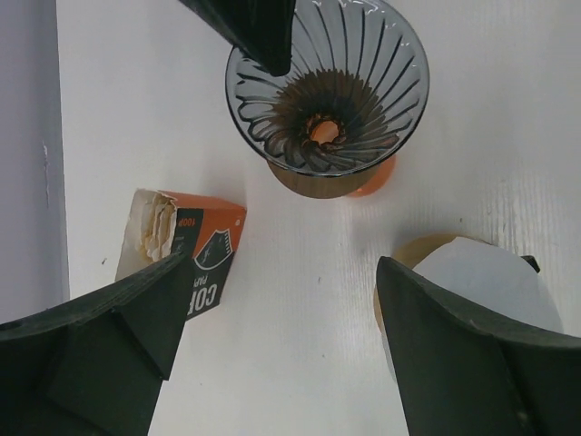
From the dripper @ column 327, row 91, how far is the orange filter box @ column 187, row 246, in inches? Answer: ~8.0 in
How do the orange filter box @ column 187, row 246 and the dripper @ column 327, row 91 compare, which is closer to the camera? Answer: the dripper
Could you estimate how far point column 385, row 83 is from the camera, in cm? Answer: ~21.2 cm
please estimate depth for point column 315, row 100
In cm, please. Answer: ~25.5 cm
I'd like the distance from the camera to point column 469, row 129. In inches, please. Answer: ~14.6 in
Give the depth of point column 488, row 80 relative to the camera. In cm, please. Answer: ~36.3 cm
